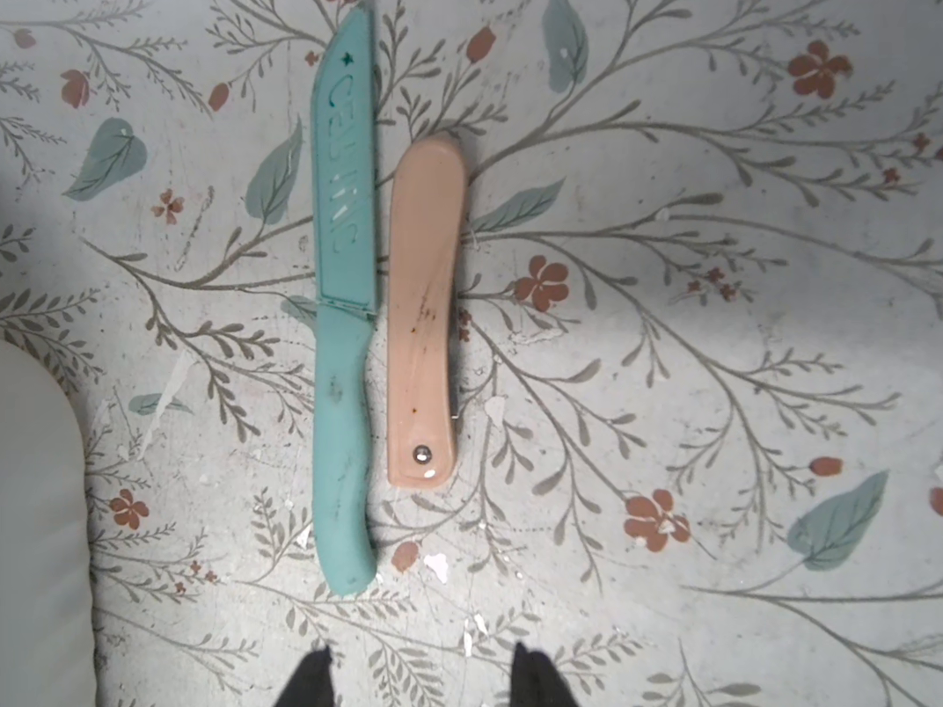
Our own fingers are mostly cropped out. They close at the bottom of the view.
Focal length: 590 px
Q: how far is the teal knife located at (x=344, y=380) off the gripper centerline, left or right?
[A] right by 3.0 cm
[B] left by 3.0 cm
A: [B] left by 3.0 cm
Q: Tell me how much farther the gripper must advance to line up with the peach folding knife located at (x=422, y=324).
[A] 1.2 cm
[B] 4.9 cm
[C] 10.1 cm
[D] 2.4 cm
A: [C] 10.1 cm
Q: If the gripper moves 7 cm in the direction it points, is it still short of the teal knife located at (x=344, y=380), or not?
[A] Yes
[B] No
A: [A] Yes
